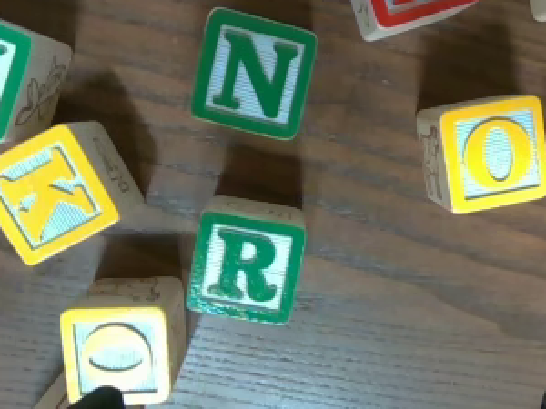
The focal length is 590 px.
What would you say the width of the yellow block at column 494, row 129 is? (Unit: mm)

29 millimeters, roughly.

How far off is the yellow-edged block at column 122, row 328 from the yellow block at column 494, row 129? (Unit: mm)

~119 millimeters

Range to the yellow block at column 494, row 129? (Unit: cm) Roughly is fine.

Close to 17 centimeters.

